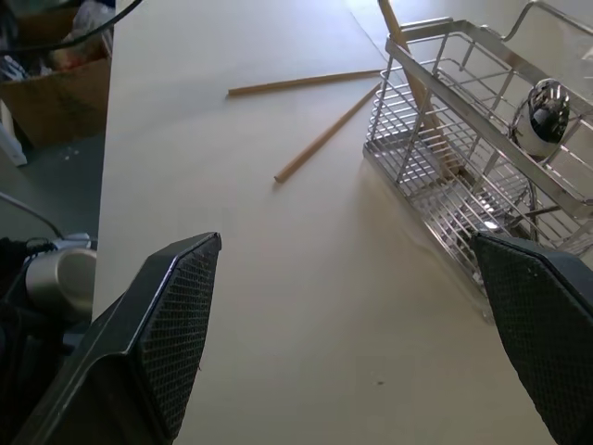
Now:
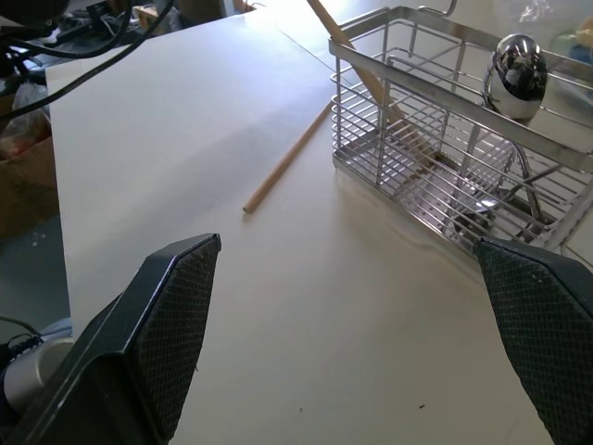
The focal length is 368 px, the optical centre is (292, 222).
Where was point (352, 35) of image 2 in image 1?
[411, 38]
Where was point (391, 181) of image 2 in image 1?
[410, 182]
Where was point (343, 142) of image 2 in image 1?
[376, 135]
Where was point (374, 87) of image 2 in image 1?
[418, 91]
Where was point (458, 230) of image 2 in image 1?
[458, 243]
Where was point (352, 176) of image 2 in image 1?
[377, 169]
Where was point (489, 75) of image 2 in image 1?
[521, 108]
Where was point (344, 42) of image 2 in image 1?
[401, 43]
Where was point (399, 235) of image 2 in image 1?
[404, 234]
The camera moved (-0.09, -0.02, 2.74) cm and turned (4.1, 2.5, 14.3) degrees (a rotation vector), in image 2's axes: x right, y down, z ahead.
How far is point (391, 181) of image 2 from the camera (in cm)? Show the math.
Same point in image 1: (410, 182)
Lens distortion: small
Corrected for the turn = (410, 182) rotated by (-4.1, -2.5, -14.3) degrees = (382, 183)
Parallax in x = 382 - 391 = -9 px, too small to triangulate
Estimated depth ~ 35.8 cm
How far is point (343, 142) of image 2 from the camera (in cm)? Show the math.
Same point in image 1: (376, 135)
Lens distortion: small
Corrected for the turn = (376, 135) rotated by (-4.1, -2.5, -14.3) degrees = (338, 147)
Parallax in x = 338 - 343 = -5 px, too small to triangulate
Estimated depth ~ 38.6 cm
